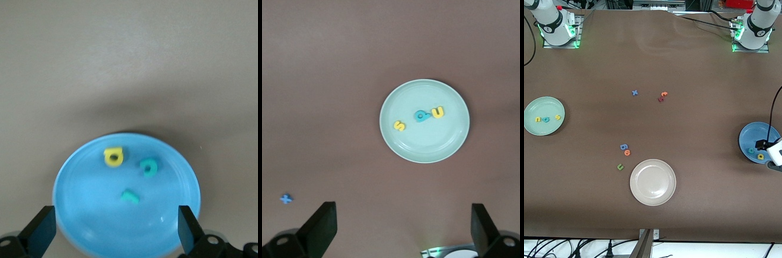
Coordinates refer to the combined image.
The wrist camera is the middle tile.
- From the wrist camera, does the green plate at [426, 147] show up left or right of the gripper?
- Right
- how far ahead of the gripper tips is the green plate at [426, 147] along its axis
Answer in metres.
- Roughly 0.383 metres
